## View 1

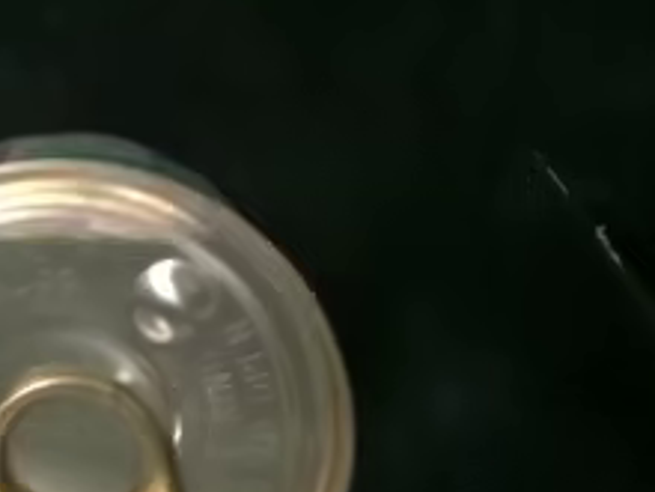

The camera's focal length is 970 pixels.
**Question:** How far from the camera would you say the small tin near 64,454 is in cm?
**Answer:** 10.8 cm.

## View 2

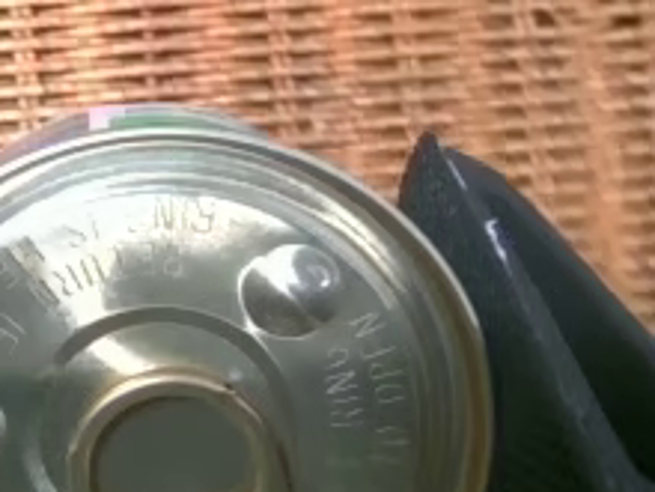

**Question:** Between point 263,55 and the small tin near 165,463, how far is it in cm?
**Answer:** 14.4 cm.

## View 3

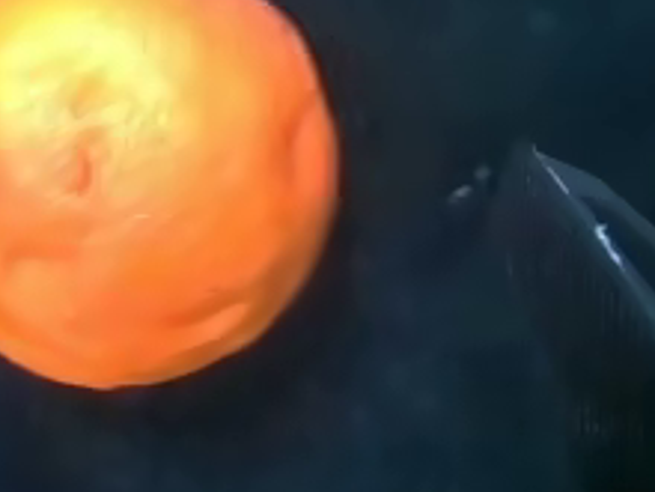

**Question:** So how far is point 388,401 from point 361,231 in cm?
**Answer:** 3.5 cm.

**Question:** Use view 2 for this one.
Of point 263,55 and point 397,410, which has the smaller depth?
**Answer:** Point 397,410.

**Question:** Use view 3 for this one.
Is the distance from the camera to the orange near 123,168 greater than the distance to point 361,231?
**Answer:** No.

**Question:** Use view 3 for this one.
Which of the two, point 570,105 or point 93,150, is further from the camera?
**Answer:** Point 570,105.

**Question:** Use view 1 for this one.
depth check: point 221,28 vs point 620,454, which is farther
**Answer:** Point 620,454.

